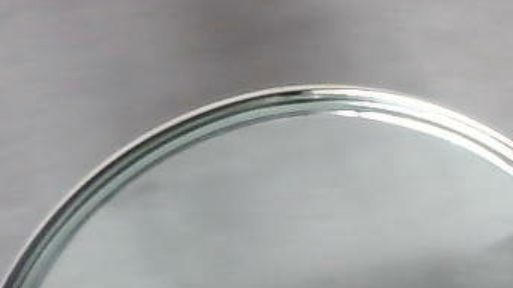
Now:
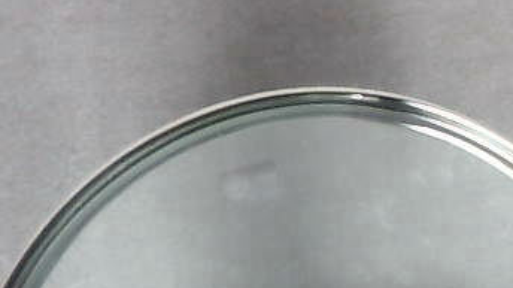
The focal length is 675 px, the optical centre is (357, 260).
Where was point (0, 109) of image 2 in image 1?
out of view
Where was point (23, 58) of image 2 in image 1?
out of view
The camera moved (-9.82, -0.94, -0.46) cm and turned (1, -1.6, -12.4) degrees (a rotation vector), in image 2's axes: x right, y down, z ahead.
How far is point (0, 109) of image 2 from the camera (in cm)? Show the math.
Match in image 1: out of view, so can't triangulate
Estimated depth ≈ 37.5 cm
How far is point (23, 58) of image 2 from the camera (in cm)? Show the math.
Match in image 1: out of view, so can't triangulate
Estimated depth ≈ 38.2 cm
